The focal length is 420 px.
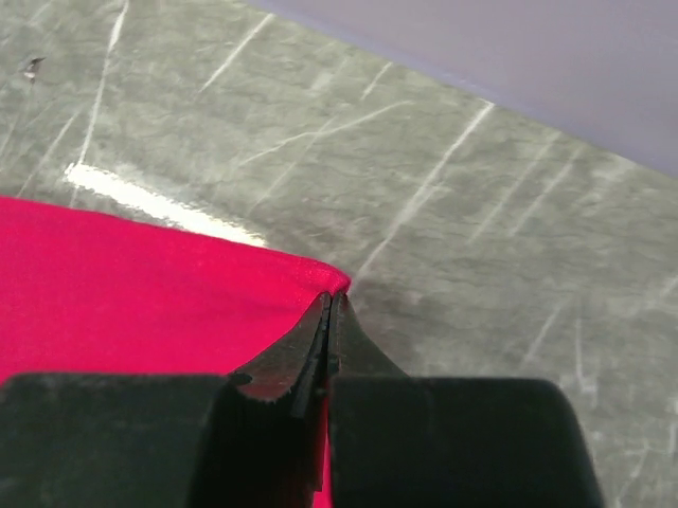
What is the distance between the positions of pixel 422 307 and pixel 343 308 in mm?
137

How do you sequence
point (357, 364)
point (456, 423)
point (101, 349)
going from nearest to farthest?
point (456, 423)
point (357, 364)
point (101, 349)

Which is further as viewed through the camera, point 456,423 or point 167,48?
point 167,48

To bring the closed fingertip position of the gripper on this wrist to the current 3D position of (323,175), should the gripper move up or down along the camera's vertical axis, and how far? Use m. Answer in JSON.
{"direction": "up", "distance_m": 0.066}

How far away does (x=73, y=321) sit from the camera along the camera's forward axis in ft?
0.83

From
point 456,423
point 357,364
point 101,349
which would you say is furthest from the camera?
point 101,349

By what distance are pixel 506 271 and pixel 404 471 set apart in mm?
245

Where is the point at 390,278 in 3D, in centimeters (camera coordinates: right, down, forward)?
(2.6, 1.6, 25.5)

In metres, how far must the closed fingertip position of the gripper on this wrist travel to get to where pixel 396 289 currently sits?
0.11

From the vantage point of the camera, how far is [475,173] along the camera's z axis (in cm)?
25.8

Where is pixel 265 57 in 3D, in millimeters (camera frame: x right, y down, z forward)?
(-51, -122, 260)

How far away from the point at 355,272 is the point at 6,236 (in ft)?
0.71

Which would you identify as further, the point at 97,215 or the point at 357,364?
the point at 97,215

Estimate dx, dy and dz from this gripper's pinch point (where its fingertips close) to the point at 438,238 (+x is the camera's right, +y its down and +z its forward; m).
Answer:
(0.061, -0.027, 0.107)

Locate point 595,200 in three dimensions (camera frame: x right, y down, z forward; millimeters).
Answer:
(156, -32, 259)

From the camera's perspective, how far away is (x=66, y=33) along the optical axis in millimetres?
259

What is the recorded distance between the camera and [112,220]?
25.3 cm

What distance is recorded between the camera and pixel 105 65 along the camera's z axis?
259mm

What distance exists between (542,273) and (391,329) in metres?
0.10

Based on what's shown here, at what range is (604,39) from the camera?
0.26 m

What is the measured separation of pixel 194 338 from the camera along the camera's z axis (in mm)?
249

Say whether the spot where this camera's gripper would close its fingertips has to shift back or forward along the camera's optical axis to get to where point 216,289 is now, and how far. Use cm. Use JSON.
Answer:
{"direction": "forward", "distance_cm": 9.7}

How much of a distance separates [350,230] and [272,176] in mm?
58

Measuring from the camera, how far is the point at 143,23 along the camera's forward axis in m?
0.26

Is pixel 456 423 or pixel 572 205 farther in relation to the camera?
pixel 572 205

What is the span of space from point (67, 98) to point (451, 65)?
241mm

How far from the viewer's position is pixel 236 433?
0.126ft
